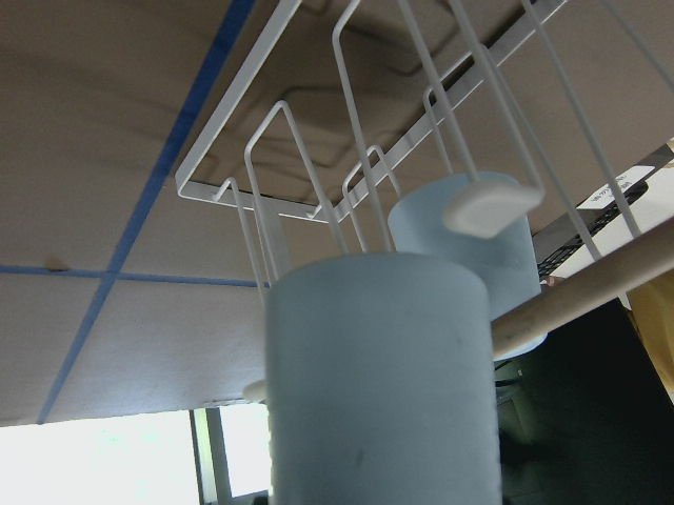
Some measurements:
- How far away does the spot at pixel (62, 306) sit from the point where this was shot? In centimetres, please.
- 41.1 cm.
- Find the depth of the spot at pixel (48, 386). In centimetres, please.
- 54.7 cm.
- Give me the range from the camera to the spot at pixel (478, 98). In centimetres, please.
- 32.1 cm.
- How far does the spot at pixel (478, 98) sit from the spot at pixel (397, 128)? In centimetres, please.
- 5.7 cm.
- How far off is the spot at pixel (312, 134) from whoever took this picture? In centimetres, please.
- 30.8 cm.
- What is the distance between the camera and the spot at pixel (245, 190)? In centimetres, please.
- 34.0 cm.
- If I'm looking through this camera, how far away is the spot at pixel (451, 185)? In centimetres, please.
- 23.8 cm.
